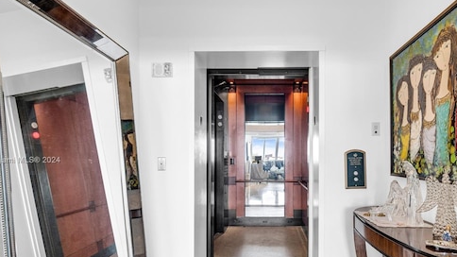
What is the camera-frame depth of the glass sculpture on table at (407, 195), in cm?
178.7
